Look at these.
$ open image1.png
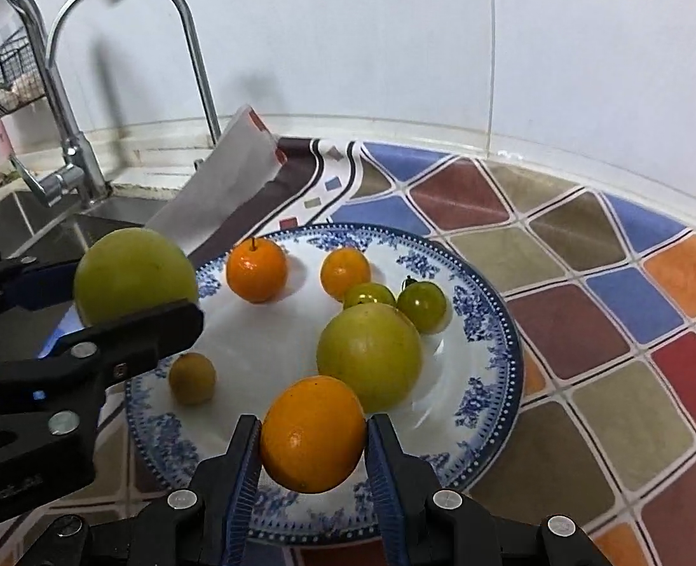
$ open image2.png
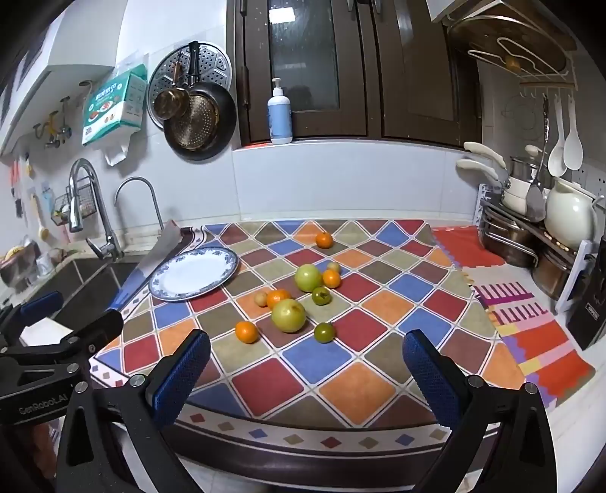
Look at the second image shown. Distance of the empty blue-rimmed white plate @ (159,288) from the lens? The empty blue-rimmed white plate @ (159,288) lies at roughly 42.9 cm from the camera.
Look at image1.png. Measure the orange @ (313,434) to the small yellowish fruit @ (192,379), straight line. The 3D distance between the orange @ (313,434) and the small yellowish fruit @ (192,379) comes to 10.2 cm.
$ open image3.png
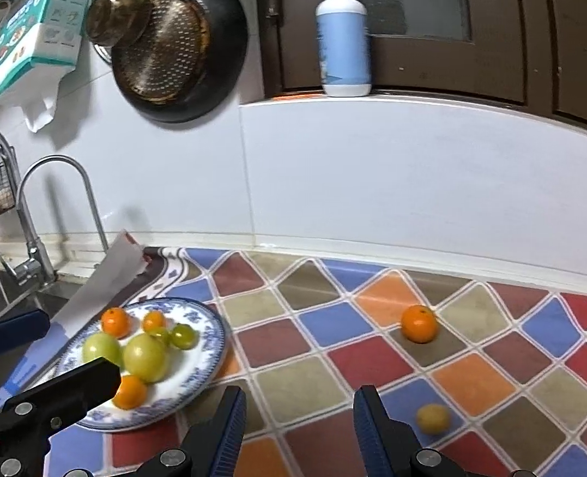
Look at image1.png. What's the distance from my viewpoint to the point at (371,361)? Seen from the camera, the point at (371,361) lies at a depth of 16.1 cm.
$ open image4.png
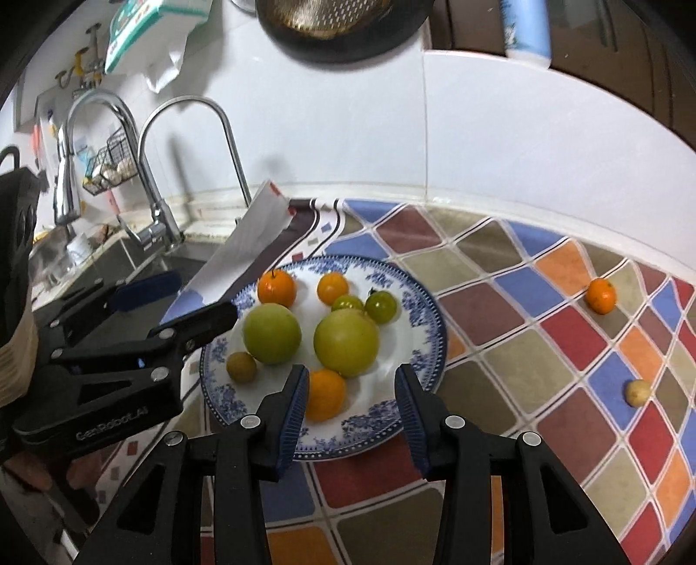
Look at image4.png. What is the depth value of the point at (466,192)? The distance between the lens and the point at (466,192) is 30.7 cm.
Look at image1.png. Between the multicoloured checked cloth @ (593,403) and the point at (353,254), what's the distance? In the real scene, the multicoloured checked cloth @ (593,403) and the point at (353,254) are separated by 16.6 cm, point to point.
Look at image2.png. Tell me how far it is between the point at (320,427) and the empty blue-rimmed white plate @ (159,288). The estimated distance from the empty blue-rimmed white plate @ (159,288) to the point at (320,427) is 41.8 cm.
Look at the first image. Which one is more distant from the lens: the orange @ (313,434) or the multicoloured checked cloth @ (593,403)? Out of the orange @ (313,434) and the multicoloured checked cloth @ (593,403), the one further from the camera is the multicoloured checked cloth.
